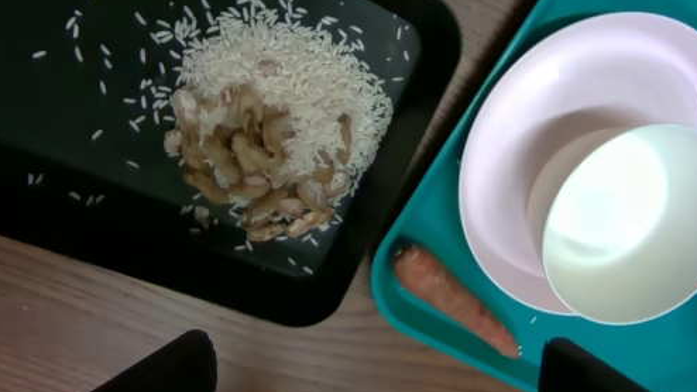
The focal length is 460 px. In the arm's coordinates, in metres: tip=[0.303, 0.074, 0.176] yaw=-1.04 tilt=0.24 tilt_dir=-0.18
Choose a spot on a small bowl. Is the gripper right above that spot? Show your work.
Small bowl: at (646, 207)
Spot straight below the gripper: (330, 173)
Offset right in the image ≈ 0.202 m
Offset up in the image ≈ -0.028 m
Image right, in the arm's axes = (cos(yaw), sin(yaw)) = (cos(-1.04), sin(-1.04)) = (0.506, -0.862)
Image up, in the arm's axes = (-sin(yaw), cos(yaw)) = (0.862, 0.506)
Move = offset right · image right + offset up · image up = 0.202 · (0.506, -0.862) + (-0.028) · (0.862, 0.506) = (0.078, -0.188) m
Target = tip + move = (0.303, 0.074) + (0.078, -0.188) = (0.381, -0.114) m
Length of the move = √(0.078² + (-0.188)²) = 0.204 m
Lined up (within 0.02 m)? 0.204 ≥ 0.02, so no
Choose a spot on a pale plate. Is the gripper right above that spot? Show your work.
Pale plate: at (627, 71)
Spot straight below the gripper: (330, 173)
Offset right in the image ≈ 0.175 m
Offset up in the image ≈ 0.056 m
Image right, in the arm's axes = (cos(yaw), sin(yaw)) = (cos(-1.04), sin(-1.04)) = (0.506, -0.862)
Image up, in the arm's axes = (-sin(yaw), cos(yaw)) = (0.862, 0.506)
Move = offset right · image right + offset up · image up = 0.175 · (0.506, -0.862) + 0.056 · (0.862, 0.506) = (0.137, -0.123) m
Target = tip + move = (0.303, 0.074) + (0.137, -0.123) = (0.440, -0.049) m
Length of the move = √(0.137² + (-0.123)²) = 0.184 m
Lined up (within 0.02 m)? 0.184 ≥ 0.02, so no
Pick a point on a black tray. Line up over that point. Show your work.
Black tray: at (19, 109)
Spot straight below the gripper: (330, 173)
Offset right in the image ≈ -0.158 m
Offset up in the image ≈ 0.036 m
Image right, in the arm's axes = (cos(yaw), sin(yaw)) = (cos(-1.04), sin(-1.04)) = (0.506, -0.862)
Image up, in the arm's axes = (-sin(yaw), cos(yaw)) = (0.862, 0.506)
Move = offset right · image right + offset up · image up = -0.158 · (0.506, -0.862) + 0.036 · (0.862, 0.506) = (-0.049, 0.154) m
Target = tip + move = (0.303, 0.074) + (-0.049, 0.154) = (0.254, 0.228) m
Length of the move = √((-0.049)² + 0.154²) = 0.162 m
Already lined up (within 0.02 m)? 0.162 ≥ 0.02, so no
